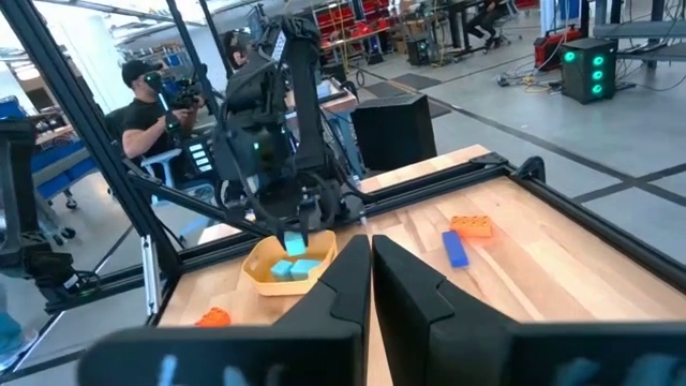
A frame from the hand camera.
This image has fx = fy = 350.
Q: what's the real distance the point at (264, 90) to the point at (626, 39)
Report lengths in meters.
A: 3.8
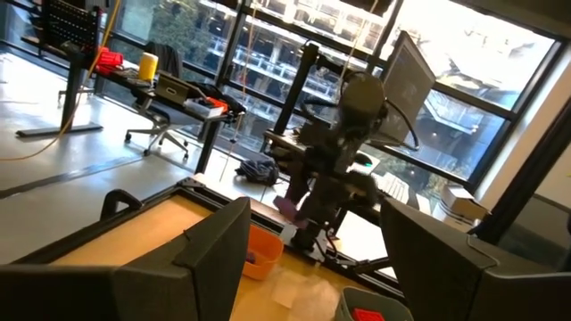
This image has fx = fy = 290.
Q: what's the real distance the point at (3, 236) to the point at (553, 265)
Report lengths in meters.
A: 3.3
